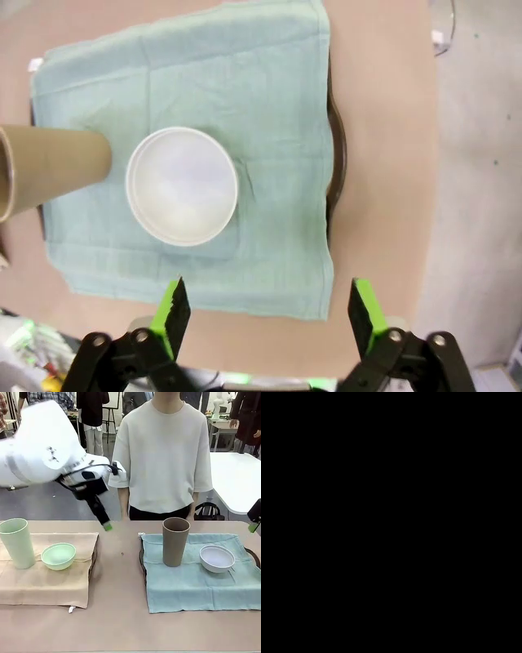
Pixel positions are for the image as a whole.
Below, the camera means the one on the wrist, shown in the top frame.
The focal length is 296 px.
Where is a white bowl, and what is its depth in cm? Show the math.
Position in the image: (181, 184)
Edge pixels: (178, 245), (185, 127)
Size in the image = √((185 - 178)² + (245 - 127)²) = 118 px
Physical size ≈ 11.5 cm
Distance from the camera = focal length × physical size / size in the image = 296 × 11.5 / 118 = 28.8 cm
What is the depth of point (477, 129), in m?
1.069
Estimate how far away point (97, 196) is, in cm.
34.4
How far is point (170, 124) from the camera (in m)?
0.312
